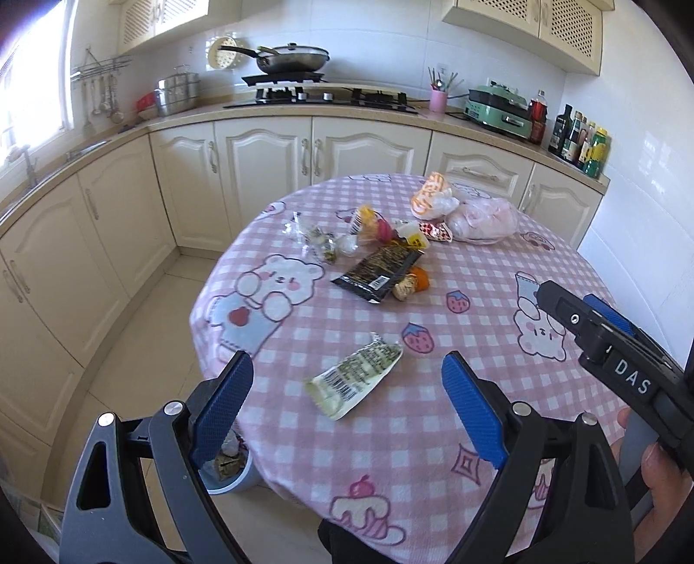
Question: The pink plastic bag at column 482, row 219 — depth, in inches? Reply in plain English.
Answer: Looking through the camera, the pink plastic bag at column 482, row 219 is about 12.5in away.

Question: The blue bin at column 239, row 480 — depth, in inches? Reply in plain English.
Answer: Looking through the camera, the blue bin at column 239, row 480 is about 17.3in away.

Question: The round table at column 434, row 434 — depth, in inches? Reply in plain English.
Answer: Looking through the camera, the round table at column 434, row 434 is about 6.2in away.

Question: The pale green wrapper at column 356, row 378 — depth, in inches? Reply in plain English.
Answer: Looking through the camera, the pale green wrapper at column 356, row 378 is about 7.4in away.

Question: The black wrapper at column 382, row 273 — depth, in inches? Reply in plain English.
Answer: Looking through the camera, the black wrapper at column 382, row 273 is about 10.4in away.

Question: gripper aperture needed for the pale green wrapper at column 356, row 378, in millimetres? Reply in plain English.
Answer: A grasp on the pale green wrapper at column 356, row 378 requires a jaw opening of about 31mm.

